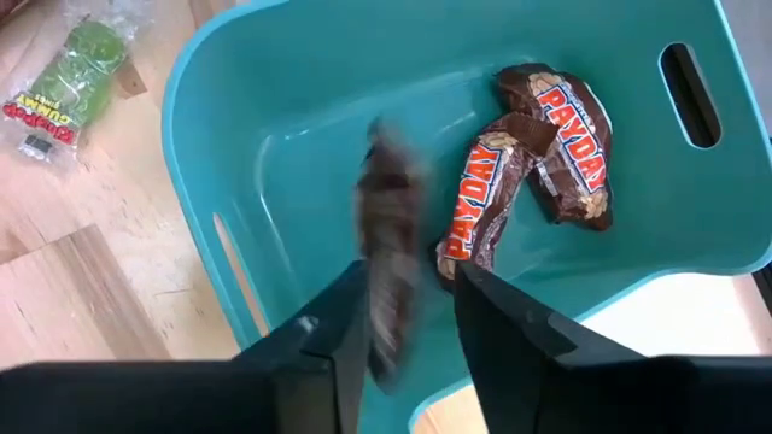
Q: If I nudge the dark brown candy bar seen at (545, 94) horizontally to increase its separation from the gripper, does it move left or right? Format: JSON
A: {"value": "right"}
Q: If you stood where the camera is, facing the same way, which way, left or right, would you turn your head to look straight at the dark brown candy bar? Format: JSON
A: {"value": "right"}
